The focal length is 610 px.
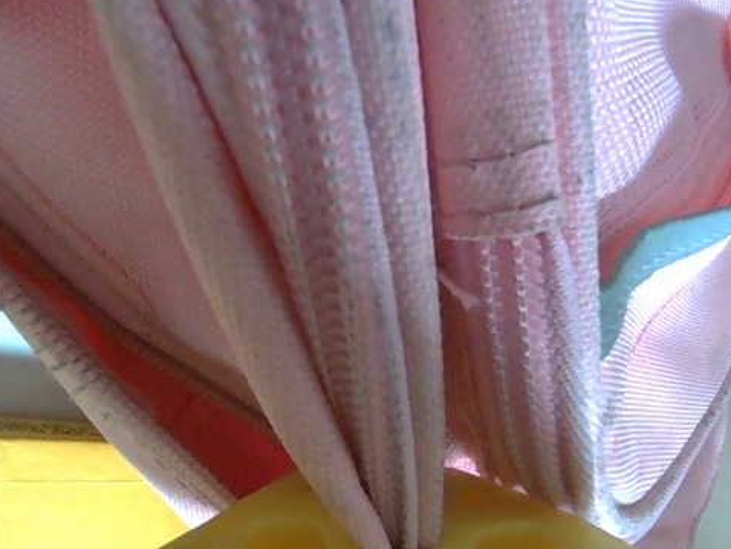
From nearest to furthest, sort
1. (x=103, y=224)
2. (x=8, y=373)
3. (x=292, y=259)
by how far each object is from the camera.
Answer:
(x=292, y=259)
(x=103, y=224)
(x=8, y=373)

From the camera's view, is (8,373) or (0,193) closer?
(0,193)

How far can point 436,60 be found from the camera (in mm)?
63

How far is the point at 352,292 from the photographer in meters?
0.063

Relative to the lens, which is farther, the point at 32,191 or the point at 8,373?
the point at 8,373

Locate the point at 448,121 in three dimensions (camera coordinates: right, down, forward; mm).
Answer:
(9, -17, 65)

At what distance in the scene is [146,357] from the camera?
0.089 m

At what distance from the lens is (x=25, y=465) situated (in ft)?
0.377

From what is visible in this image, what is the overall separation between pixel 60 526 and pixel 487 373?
96mm

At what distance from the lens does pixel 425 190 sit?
0.065 m

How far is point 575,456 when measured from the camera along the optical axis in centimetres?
7.7

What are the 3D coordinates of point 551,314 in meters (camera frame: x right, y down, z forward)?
(0.022, 0.005, 0.071)

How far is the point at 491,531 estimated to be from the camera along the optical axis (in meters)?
0.070

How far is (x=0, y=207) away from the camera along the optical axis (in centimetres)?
8.4

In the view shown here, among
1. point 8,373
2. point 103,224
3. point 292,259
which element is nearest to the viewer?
point 292,259

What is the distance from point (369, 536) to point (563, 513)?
24 mm

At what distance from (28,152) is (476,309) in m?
0.062

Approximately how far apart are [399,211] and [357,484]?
0.102 feet

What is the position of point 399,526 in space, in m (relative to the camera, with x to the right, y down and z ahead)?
(0.004, 0.029, 0.070)

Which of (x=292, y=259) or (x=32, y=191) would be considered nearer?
(x=292, y=259)

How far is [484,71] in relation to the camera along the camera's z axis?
0.063 m
